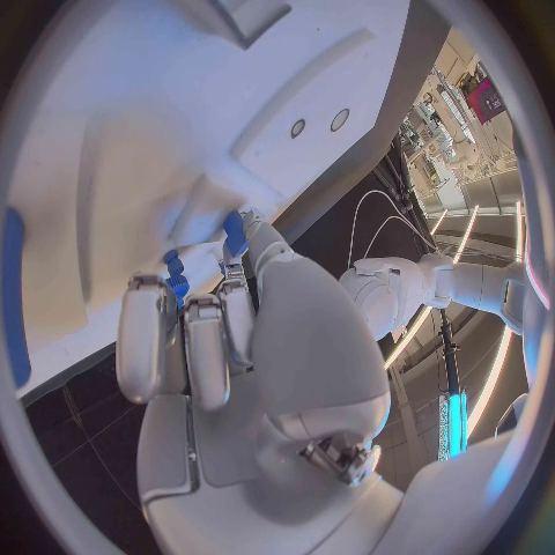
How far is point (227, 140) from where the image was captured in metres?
0.071

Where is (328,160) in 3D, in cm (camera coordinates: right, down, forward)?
(7.1, -11.9, 16.9)

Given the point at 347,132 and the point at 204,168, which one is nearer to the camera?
the point at 204,168

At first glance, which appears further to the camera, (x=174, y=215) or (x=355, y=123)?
(x=355, y=123)

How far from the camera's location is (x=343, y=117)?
0.099 metres

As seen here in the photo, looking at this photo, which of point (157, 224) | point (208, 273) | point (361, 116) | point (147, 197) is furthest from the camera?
point (208, 273)

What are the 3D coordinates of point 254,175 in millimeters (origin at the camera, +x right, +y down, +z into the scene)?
(-14, -64, 112)

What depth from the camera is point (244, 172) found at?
0.336 ft

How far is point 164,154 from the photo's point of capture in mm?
51

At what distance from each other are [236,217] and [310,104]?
0.087m

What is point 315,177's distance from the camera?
0.638 feet

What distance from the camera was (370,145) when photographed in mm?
228

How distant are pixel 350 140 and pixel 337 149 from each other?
0.091 feet

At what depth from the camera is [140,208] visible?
2.42 inches

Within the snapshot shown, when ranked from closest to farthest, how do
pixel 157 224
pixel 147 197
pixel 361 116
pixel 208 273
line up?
pixel 147 197 → pixel 157 224 → pixel 361 116 → pixel 208 273

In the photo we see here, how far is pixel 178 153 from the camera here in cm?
5.7

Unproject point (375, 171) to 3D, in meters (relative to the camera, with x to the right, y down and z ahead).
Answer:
(0.427, -0.354, 0.513)

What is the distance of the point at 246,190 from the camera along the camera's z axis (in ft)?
0.392

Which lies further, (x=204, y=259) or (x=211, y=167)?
(x=204, y=259)

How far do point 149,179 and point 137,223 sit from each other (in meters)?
0.025

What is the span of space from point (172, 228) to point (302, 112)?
10.7 centimetres

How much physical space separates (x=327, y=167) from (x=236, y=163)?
0.511 feet

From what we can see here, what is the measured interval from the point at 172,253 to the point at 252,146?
93 millimetres
